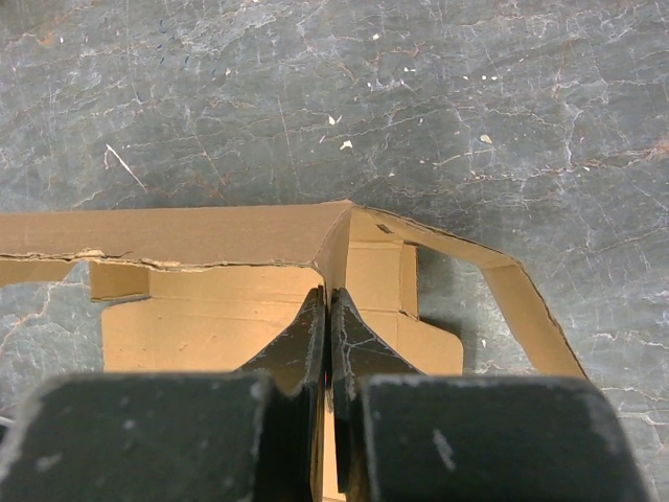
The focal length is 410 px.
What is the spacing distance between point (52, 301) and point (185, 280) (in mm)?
184

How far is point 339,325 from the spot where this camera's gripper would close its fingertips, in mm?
44

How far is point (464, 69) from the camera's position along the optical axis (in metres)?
0.32

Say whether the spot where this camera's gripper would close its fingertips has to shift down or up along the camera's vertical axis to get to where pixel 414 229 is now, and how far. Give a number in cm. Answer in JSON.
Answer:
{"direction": "up", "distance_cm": 3.5}

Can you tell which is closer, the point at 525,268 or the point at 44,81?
the point at 525,268

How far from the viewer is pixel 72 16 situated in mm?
414

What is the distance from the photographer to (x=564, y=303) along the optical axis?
309 millimetres

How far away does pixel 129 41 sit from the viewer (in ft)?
1.31

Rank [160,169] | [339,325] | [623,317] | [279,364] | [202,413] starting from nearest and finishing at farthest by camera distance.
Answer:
[202,413] → [279,364] → [339,325] → [623,317] → [160,169]

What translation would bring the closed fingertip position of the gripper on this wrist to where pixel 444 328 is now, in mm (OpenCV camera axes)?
(93, 46, 185)

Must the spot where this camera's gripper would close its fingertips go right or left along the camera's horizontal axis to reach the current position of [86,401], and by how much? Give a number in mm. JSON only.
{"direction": "left", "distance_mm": 18}

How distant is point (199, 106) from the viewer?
0.38 m

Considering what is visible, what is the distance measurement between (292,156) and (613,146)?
0.814 feet

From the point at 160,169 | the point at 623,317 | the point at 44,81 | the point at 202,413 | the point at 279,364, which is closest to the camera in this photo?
the point at 202,413

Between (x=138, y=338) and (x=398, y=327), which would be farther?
(x=138, y=338)

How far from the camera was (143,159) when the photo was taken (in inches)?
15.89

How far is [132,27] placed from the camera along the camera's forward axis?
1.298ft

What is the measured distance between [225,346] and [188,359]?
45mm

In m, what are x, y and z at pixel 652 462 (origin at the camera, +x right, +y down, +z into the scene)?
(0.237, 0.156, 0.301)

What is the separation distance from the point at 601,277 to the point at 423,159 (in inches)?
6.29

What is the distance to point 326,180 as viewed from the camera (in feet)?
1.16

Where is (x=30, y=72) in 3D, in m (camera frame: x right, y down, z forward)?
(-0.328, -0.194, 0.436)

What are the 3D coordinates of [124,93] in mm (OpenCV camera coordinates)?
(-209, -159, 404)

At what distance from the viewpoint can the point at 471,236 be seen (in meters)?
0.32

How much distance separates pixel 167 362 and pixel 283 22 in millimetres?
338
